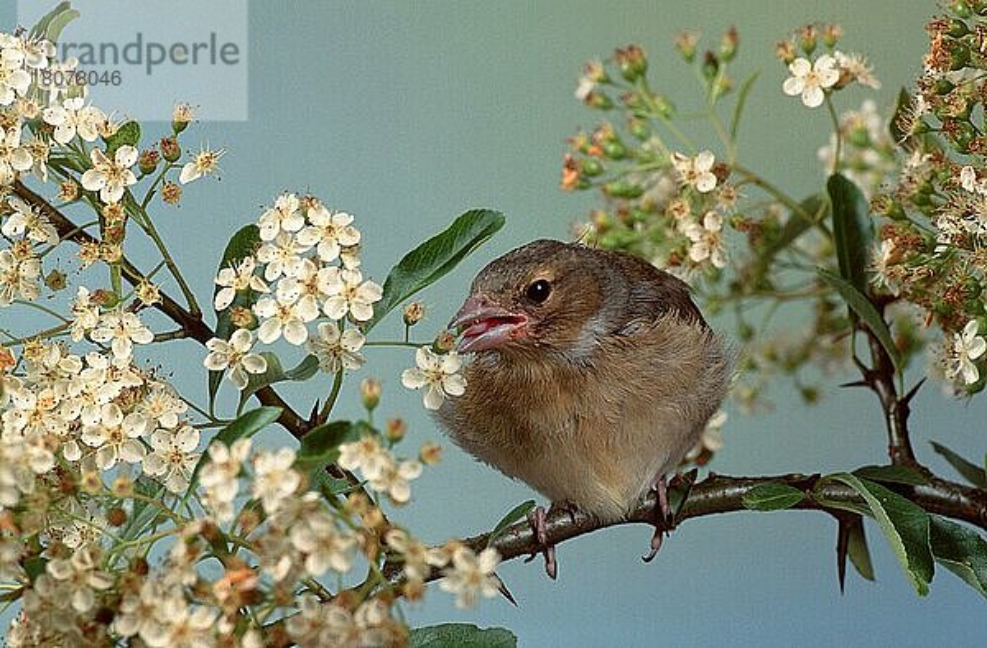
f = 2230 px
- the flower cluster at (x=296, y=290) camera depth: 35.8cm.
- the flower cluster at (x=296, y=290) / the green leaf at (x=244, y=298) distance: 2.5cm.
- the bird width: 5.4cm.
- camera-to-bird distance: 44.4cm.
